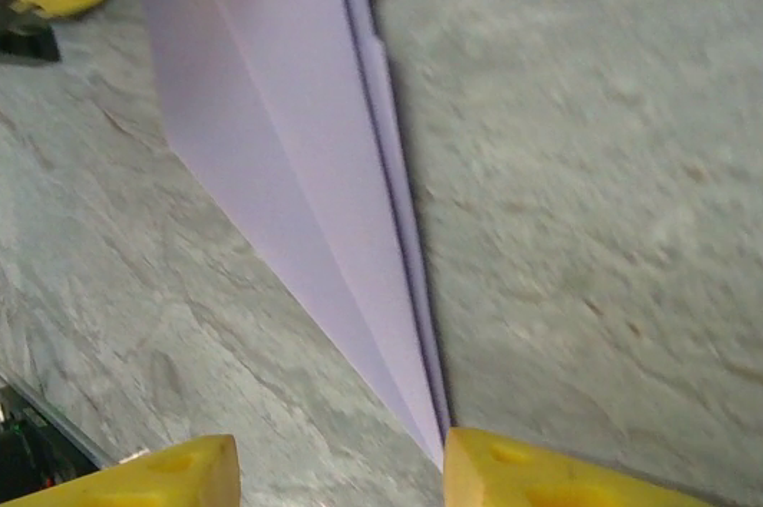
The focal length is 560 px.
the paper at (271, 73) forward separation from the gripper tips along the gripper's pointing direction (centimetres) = 7.6
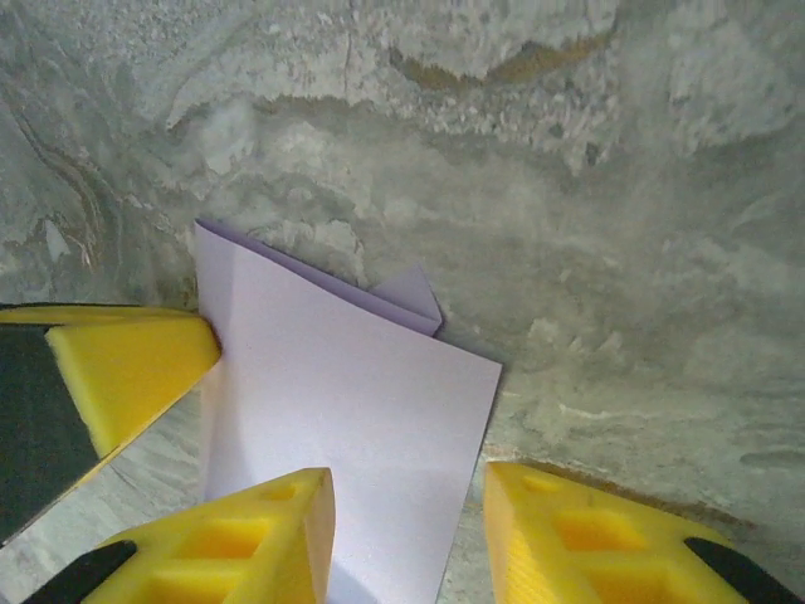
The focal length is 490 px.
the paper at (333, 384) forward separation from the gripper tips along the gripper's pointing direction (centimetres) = 3.5
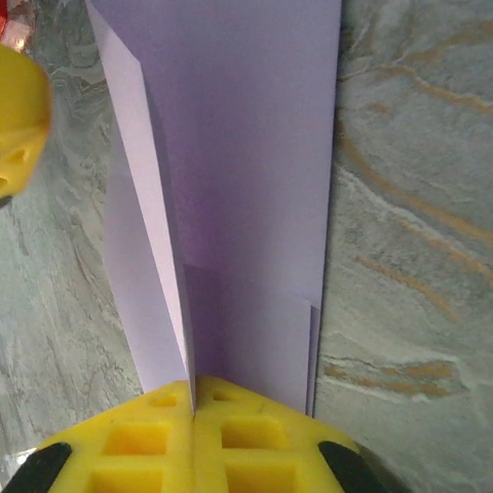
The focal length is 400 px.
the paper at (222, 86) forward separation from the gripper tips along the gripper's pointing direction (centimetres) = 3.9
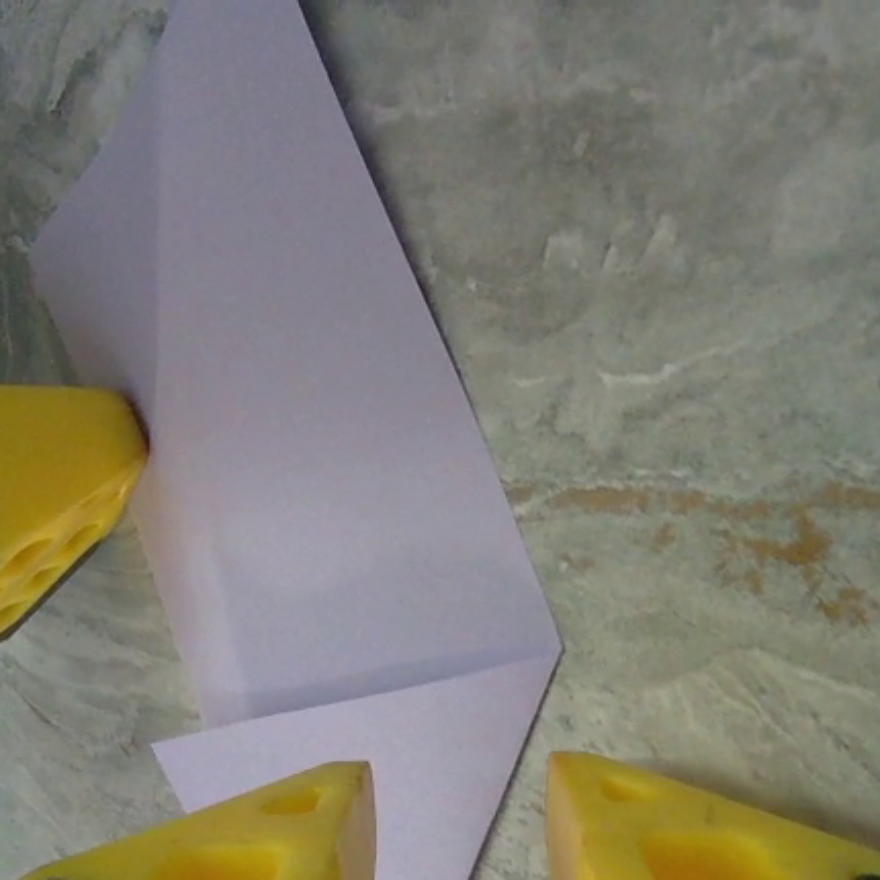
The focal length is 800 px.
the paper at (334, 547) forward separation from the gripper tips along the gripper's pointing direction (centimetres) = 4.3
